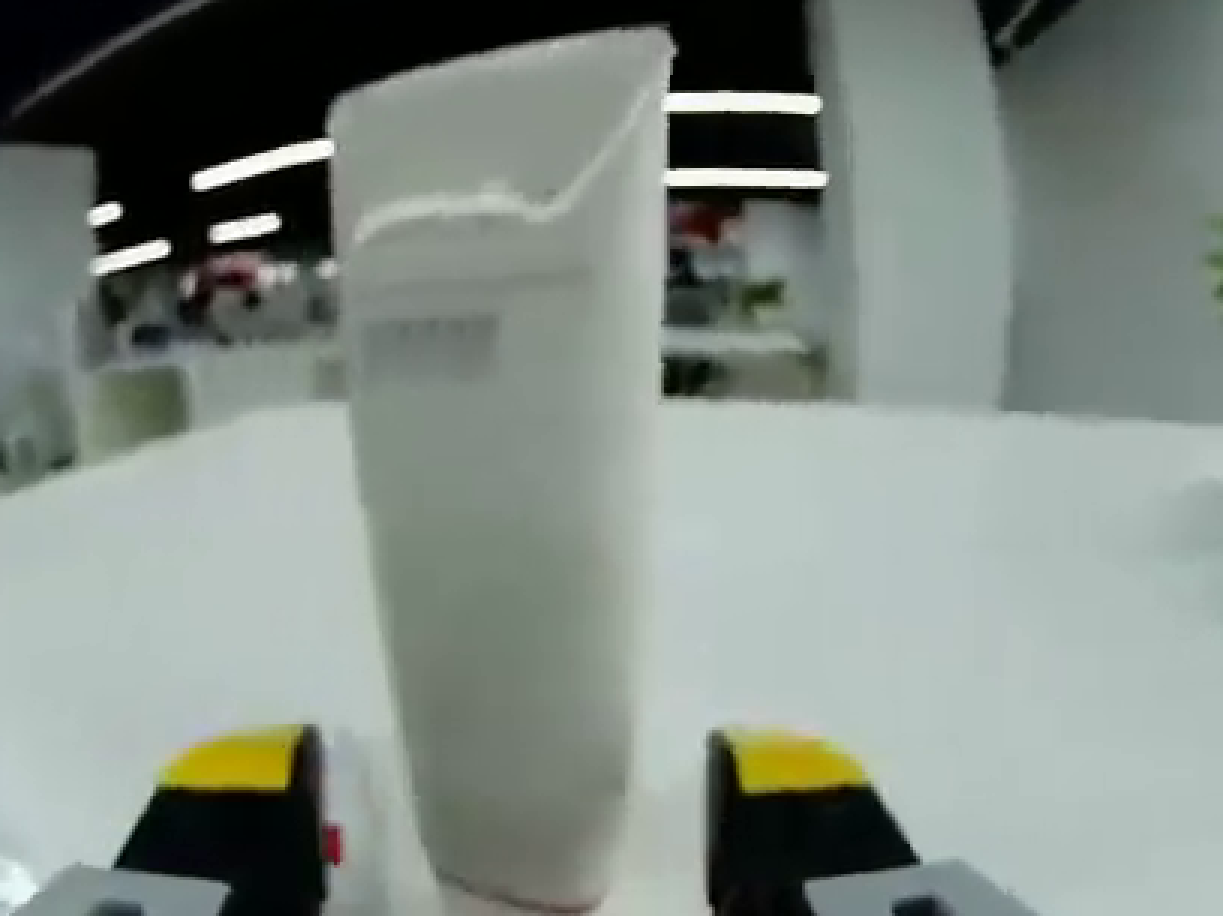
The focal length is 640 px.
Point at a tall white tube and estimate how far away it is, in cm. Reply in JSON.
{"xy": [497, 175], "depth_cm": 9.6}
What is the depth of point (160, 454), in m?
0.739
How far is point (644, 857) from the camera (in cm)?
16.3
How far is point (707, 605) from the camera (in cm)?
32.9
